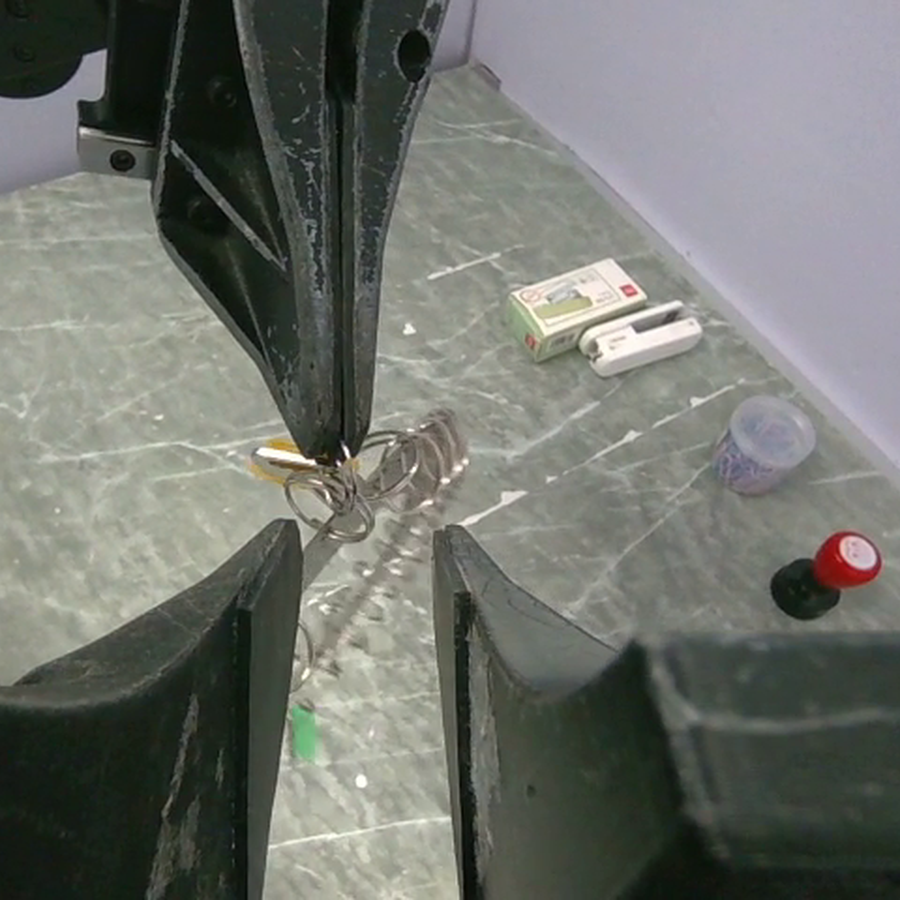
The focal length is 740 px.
### Would lining up on the red-capped knob mean heading right? Yes or no?
Yes.

### Given the gripper's current pointing direction, how far ahead of the fingertips is the red-capped knob? No need to be exact.
16 centimeters.

